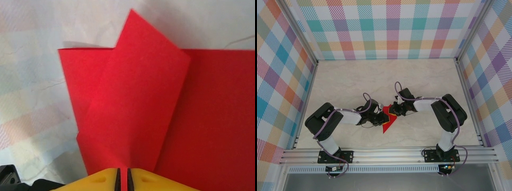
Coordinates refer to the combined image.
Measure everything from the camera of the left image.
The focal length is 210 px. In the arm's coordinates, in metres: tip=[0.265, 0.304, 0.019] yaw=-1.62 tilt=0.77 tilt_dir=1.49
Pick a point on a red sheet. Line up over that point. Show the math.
Red sheet: at (218, 120)
Going straight down, the gripper lands at: (126, 176)
Offset right in the picture ≈ 0.031 m
Offset up in the picture ≈ 0.040 m
Picture right, in the arm's axes = (cos(yaw), sin(yaw)) = (cos(-1.62), sin(-1.62)) = (-0.049, -0.999)
Picture up, in the arm's axes = (-sin(yaw), cos(yaw)) = (0.999, -0.049)
Move = offset right × picture right + offset up × picture up = 0.031 × (-0.049, -0.999) + 0.040 × (0.999, -0.049) = (0.038, -0.033) m
Target = tip + move = (0.265, 0.304) + (0.038, -0.033) = (0.303, 0.271) m
Length of the move = √(0.038² + (-0.033)²) = 0.050 m
Lined up already (within 0.02 m)? 0.050 ≥ 0.02, so no
